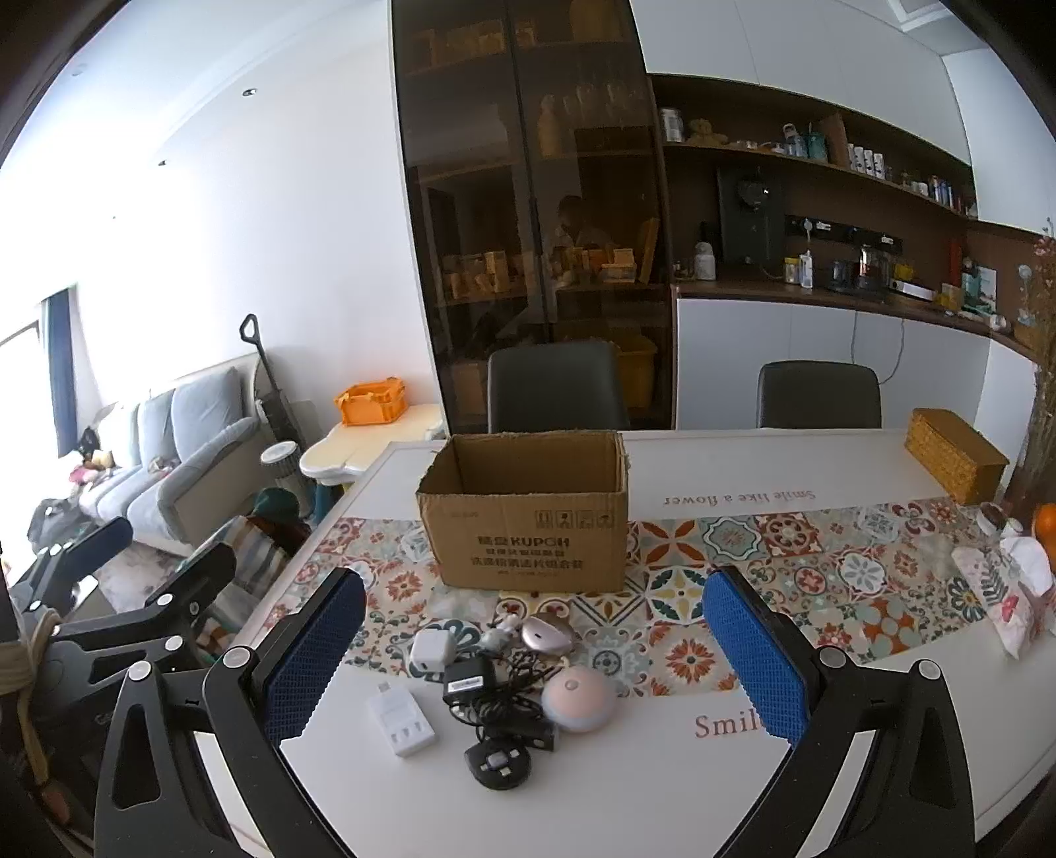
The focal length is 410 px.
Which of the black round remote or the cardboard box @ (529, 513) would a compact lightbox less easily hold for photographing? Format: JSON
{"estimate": "the cardboard box"}
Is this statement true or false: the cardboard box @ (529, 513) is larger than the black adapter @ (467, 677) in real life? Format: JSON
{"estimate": "true"}
